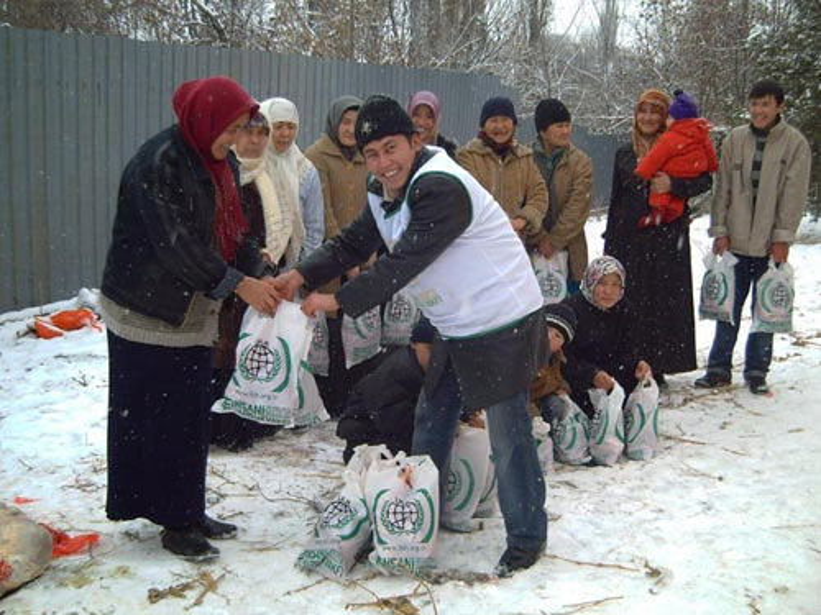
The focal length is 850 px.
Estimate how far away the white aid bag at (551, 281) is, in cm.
590.2
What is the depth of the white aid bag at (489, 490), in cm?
412.1
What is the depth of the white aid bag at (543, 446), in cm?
468.8
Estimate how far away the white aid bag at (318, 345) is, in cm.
507.8
